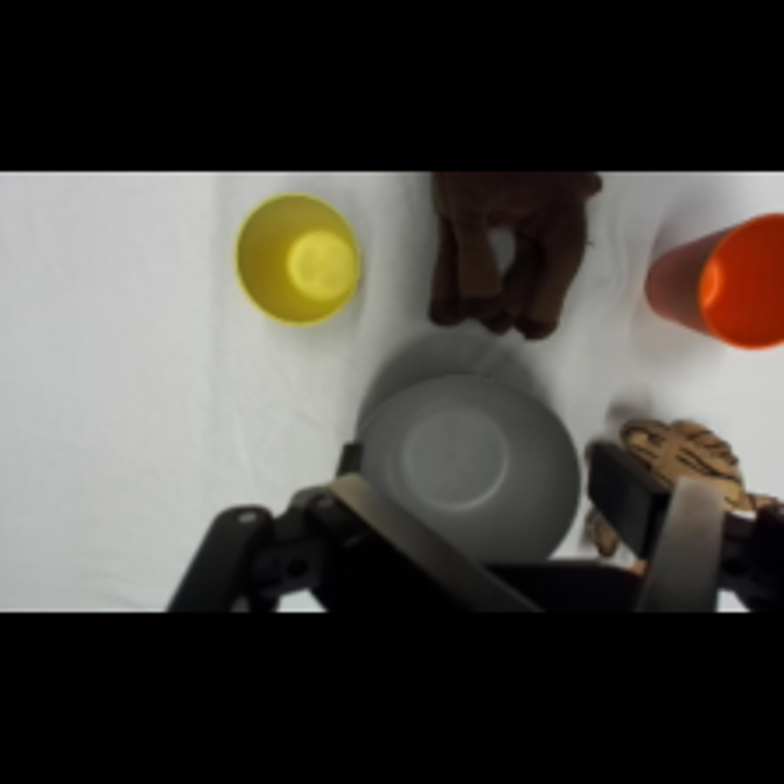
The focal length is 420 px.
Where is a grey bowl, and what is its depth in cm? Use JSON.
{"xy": [470, 460], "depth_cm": 36.8}
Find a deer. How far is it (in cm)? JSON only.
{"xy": [554, 250], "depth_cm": 29.4}
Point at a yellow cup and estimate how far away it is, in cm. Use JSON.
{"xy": [299, 257], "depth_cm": 33.6}
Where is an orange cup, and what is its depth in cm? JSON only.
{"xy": [722, 281], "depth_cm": 32.6}
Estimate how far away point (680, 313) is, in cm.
29.3
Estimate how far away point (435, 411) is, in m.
0.358
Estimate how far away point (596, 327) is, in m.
0.343
